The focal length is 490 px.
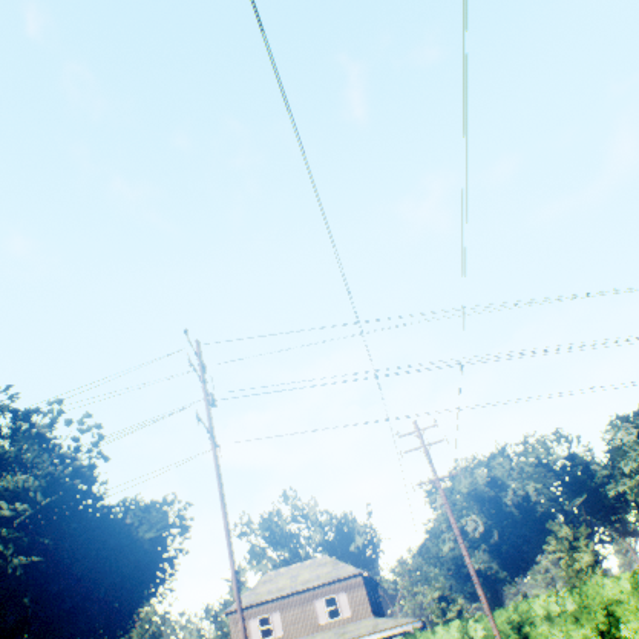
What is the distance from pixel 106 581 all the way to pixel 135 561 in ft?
10.9

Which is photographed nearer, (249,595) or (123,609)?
(249,595)

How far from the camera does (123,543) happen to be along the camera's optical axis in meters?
48.1

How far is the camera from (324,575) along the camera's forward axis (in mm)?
33687

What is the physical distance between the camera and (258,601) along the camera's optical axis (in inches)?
1299

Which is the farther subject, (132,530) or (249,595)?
(132,530)

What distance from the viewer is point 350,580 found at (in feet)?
108

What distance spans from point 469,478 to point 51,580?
164 feet

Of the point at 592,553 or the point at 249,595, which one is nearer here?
the point at 249,595

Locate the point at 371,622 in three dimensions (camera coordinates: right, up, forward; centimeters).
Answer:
(344, -2024, 2988)

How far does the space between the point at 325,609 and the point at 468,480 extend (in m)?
37.5

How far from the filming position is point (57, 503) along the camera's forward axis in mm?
45772

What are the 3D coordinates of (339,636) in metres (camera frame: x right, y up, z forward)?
(1.28, -20.66, 29.03)

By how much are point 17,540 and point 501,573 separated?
178 feet

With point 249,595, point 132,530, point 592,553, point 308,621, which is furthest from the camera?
point 132,530

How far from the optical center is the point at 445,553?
204ft

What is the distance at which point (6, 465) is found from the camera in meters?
46.1

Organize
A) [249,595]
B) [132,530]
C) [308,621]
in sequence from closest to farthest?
[308,621] < [249,595] < [132,530]

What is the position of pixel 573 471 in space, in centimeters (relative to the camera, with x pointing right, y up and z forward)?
(4078, -2508, 7680)

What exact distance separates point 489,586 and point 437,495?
47.5 feet

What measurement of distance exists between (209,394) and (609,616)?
1913cm

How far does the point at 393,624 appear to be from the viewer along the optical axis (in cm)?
2836

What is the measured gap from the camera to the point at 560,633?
18916 mm
